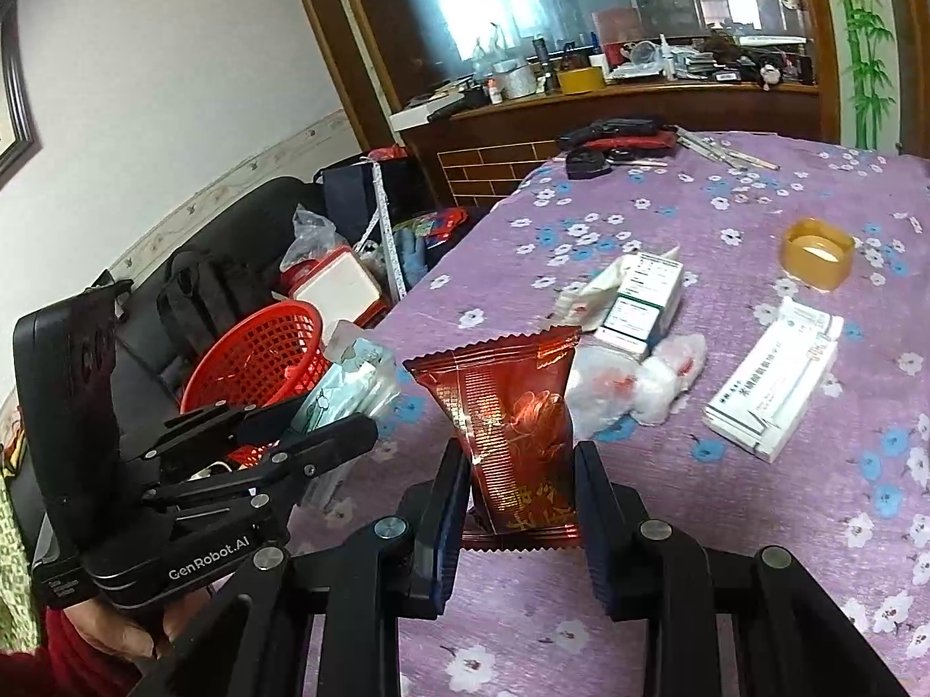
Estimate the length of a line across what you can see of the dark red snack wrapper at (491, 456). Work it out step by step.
Physical size ≈ 6.2 cm
Opposite edges: (491, 534), (493, 340)
Size in the image = √((493 - 491)² + (534 - 340)²) = 194 px
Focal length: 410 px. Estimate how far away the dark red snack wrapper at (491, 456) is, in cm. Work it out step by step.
Depth = focal length × physical size / size in the image = 410 × 6.2 / 194 = 13.1 cm
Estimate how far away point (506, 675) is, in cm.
14.9
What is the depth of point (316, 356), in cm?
36.9
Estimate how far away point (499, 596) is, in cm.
18.6
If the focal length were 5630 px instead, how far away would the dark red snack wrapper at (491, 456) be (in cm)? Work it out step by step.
Depth = focal length × physical size / size in the image = 5630 × 6.2 / 194 = 179.9 cm
